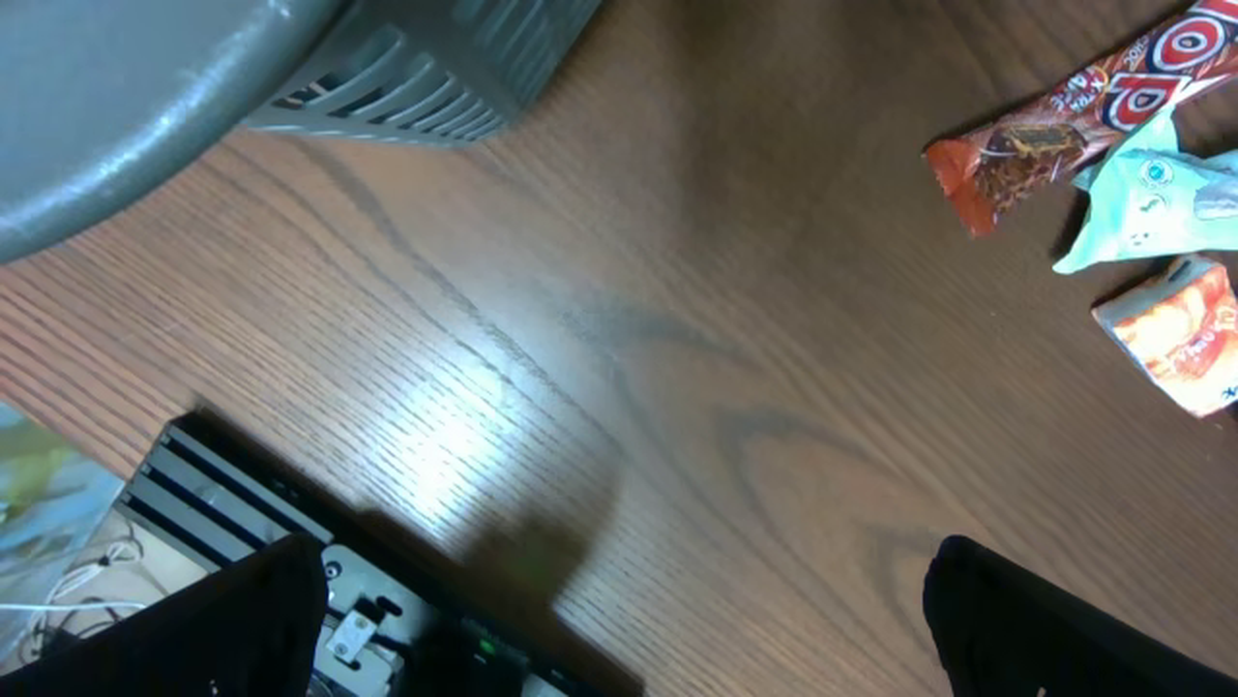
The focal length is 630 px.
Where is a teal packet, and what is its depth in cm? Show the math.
Location: (1163, 213)
Endpoints: (1134, 131), (1152, 256)
Apparent span = sqrt((1152 - 1134)^2 + (256 - 131)^2) = 126 px
Physical span: about 5.8 cm
Depth = focal length * physical span / apparent span = 630 * 5.8 / 126 = 29.0 cm
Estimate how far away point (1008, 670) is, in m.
0.078
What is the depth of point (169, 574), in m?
0.358
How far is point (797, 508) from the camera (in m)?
0.349
